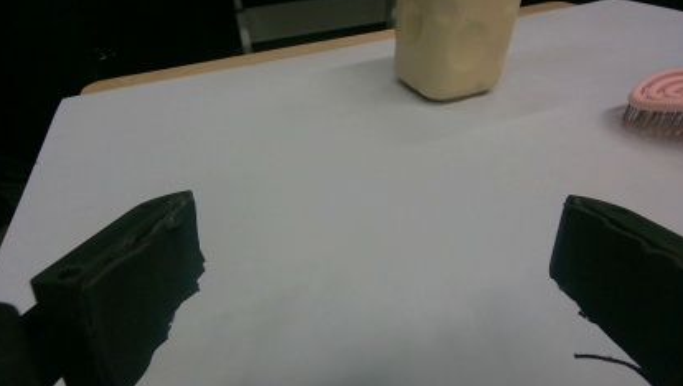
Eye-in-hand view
(1) What is the distance between the camera and the spot at (276, 155)? (Unit: inches) A rough figure will do.
Solution: About 10 inches.
(2) Check which of the cream square cup seen at (454, 40) and the spot at (251, 12) is farther from the camera.
Solution: The spot at (251, 12).
(3) Tell me which of the hairbrush seen at (664, 98) and the spot at (66, 132) sits nearer to the lens.
Solution: The hairbrush seen at (664, 98).
(4) By how much does the camera's distance to the spot at (411, 182) exceed its distance to the spot at (296, 362)? (Unit: inches) A rough figure will do.
Solution: About 4 inches.
(5) Order the spot at (226, 368) and the spot at (38, 175) by distance to the camera: which is closest?
Solution: The spot at (226, 368).
(6) Estimate how far the cream square cup seen at (454, 40) lies from the spot at (226, 368) in the physical scene. (Unit: inches) A rough figure will do.
Solution: About 11 inches.
